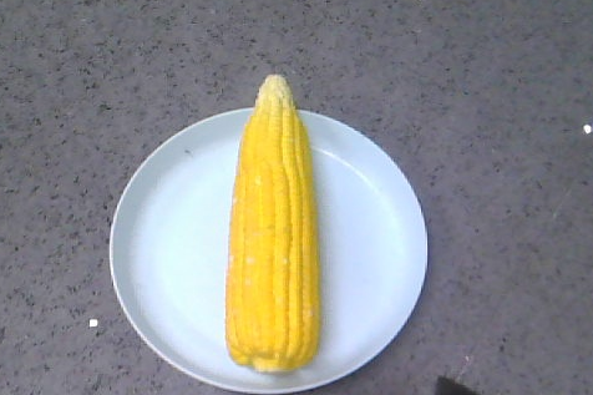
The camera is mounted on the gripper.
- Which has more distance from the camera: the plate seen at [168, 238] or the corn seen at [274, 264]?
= plate
